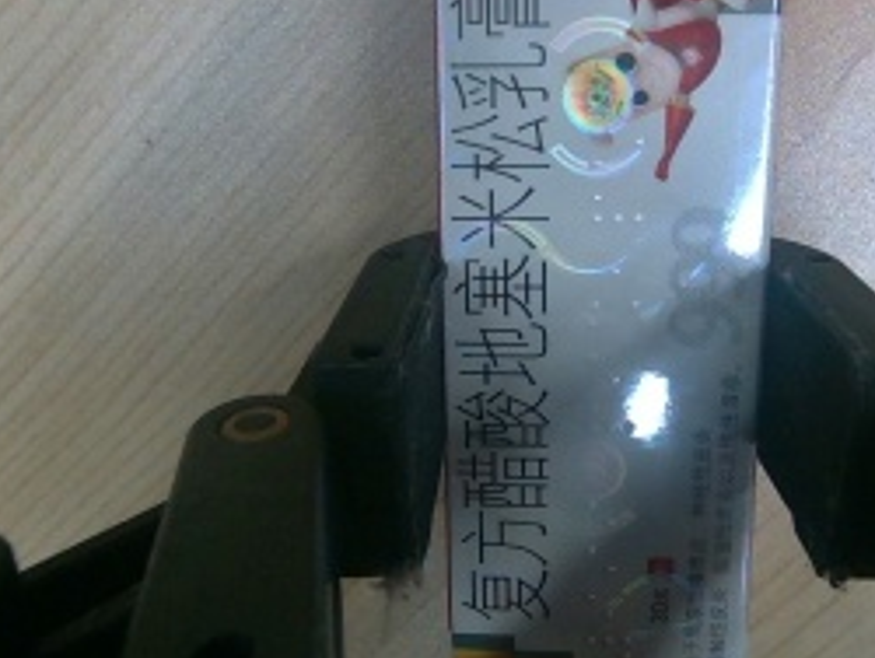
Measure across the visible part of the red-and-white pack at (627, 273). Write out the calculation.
Actual size ≈ 3.6 cm
Edge pixels: (449, 273), (761, 273)
Size in the image = 761 - 449 = 312 px
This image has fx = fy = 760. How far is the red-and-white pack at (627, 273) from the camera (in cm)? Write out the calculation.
Distance from the camera = focal length · actual size / size in the image = 760 · 3.6 / 312 = 8.8 cm
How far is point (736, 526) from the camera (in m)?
0.09
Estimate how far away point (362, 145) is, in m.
0.12
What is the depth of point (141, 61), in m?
0.11
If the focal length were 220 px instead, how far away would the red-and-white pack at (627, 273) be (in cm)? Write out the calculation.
Distance from the camera = focal length · actual size / size in the image = 220 · 3.6 / 312 = 2.5 cm
